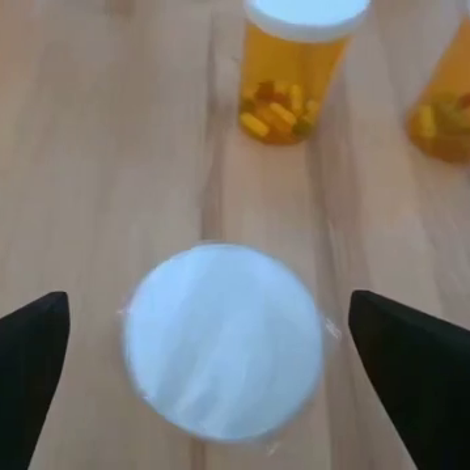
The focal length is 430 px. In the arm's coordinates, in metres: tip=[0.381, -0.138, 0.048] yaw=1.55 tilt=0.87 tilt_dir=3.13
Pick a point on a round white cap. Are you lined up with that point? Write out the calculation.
Round white cap: pixel (308, 20)
Spot straight below the gripper: (212, 312)
Offset right in the picture ≈ 0.035 m
Offset up in the picture ≈ 0.096 m
Picture right, in the arm's axes = (cos(yaw), sin(yaw)) = (cos(1.55), sin(1.55)) = (0.021, 1.000)
Picture up, in the arm's axes = (-sin(yaw), cos(yaw)) = (-1.000, 0.021)
Move = offset right · picture right + offset up · picture up = 0.035 · (0.021, 1.000) + 0.096 · (-1.000, 0.021) = (-0.095, 0.037) m
Target = tip + move = (0.381, -0.138) + (-0.095, 0.037) = (0.286, -0.101) m
Length of the move = √((-0.095)² + 0.037²) = 0.102 m
Lined up (within 0.02 m)? 0.102 ≥ 0.02, so no
